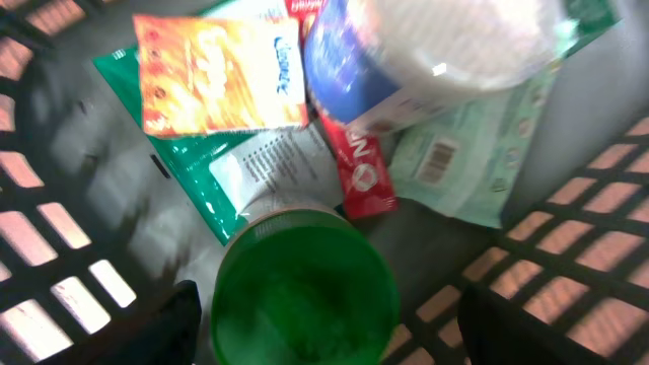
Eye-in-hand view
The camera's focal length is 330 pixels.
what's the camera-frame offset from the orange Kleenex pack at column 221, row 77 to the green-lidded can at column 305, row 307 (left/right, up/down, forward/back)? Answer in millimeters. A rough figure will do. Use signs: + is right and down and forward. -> 41, 90, -40
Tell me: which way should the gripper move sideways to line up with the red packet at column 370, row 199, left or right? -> right
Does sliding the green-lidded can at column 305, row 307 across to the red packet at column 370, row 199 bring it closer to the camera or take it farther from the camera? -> farther
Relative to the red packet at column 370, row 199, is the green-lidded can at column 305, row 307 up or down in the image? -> down
